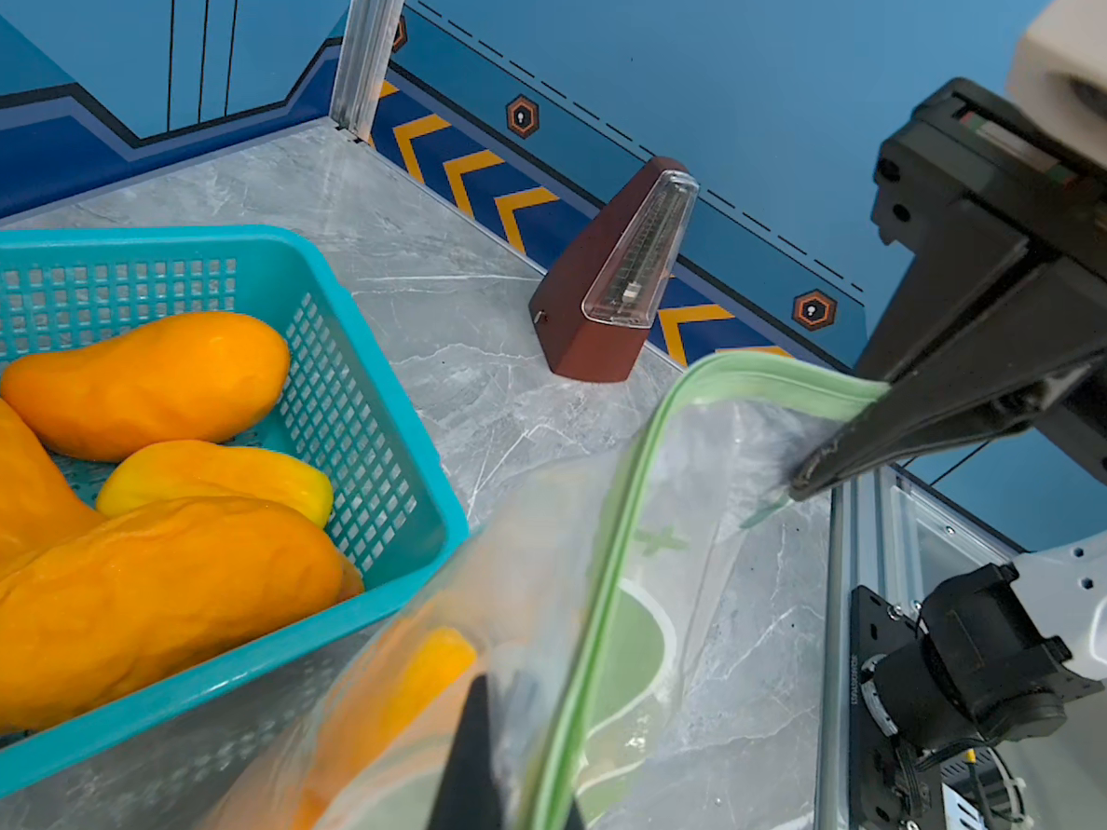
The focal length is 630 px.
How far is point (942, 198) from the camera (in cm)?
16.9
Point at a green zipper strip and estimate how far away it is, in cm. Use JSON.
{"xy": [734, 375], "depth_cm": 13.3}
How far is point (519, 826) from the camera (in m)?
0.066
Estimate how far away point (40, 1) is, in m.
0.444
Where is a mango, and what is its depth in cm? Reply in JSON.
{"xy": [187, 379], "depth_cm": 37.2}
